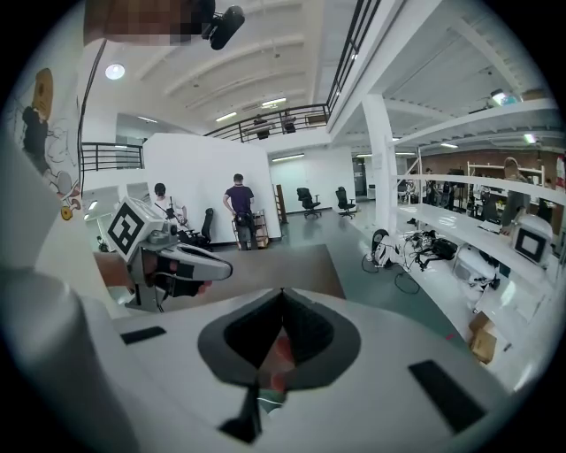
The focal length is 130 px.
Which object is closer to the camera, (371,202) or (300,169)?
(300,169)

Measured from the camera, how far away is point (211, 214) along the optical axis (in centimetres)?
299.1

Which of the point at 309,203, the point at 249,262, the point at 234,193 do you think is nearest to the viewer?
the point at 249,262

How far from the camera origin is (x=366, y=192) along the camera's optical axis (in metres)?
6.519

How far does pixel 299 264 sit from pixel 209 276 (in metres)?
0.622

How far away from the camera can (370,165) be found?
233.92 inches

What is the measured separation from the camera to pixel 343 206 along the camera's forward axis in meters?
5.022

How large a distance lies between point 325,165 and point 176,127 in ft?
23.397

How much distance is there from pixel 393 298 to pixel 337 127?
3.690 m

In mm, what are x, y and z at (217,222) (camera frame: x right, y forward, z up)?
(-1595, 3156, 48)

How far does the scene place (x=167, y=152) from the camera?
2.824 meters

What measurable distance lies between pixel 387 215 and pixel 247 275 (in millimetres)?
2063

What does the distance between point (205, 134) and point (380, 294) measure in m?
6.434

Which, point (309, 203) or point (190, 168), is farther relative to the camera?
point (309, 203)

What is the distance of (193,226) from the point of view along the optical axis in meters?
3.263

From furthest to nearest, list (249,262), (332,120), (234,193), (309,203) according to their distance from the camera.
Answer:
(309,203)
(332,120)
(234,193)
(249,262)

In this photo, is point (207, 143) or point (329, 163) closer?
point (207, 143)

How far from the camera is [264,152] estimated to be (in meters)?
2.635

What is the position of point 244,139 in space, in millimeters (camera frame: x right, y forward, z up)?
(-1342, 4243, 3047)

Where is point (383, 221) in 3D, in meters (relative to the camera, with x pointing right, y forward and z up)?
(1.548, 1.767, 0.043)

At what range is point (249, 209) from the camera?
2.563 meters

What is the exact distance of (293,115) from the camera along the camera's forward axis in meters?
3.839

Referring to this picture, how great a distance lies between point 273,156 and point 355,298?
205.96 inches
